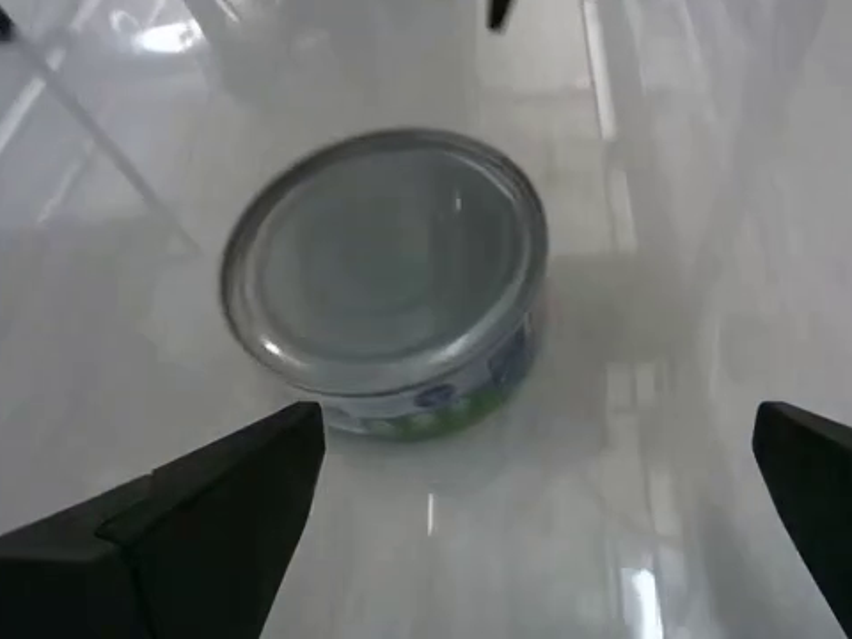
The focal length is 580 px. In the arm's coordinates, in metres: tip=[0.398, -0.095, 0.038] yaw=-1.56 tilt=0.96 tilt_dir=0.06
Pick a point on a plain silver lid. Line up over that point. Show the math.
Plain silver lid: pixel (387, 254)
Going straight down, the gripper lands at: (543, 496)
Error right in the image ≈ -0.035 m
Error up in the image ≈ 0.050 m
Image right, in the arm's axes = (cos(yaw), sin(yaw)) = (cos(-1.56), sin(-1.56)) = (0.011, -1.000)
Image up, in the arm's axes = (-sin(yaw), cos(yaw)) = (1.000, 0.011)
Move = error right · image right + error up · image up = -0.035 · (0.011, -1.000) + 0.050 · (1.000, 0.011) = (0.050, 0.036) m
New position = tip + move = (0.398, -0.095) + (0.050, 0.036) = (0.448, -0.059) m
Length of the move = √(0.050² + 0.036²) = 0.062 m
Lined up already (within 0.02 m)? 0.062 ≥ 0.02, so no
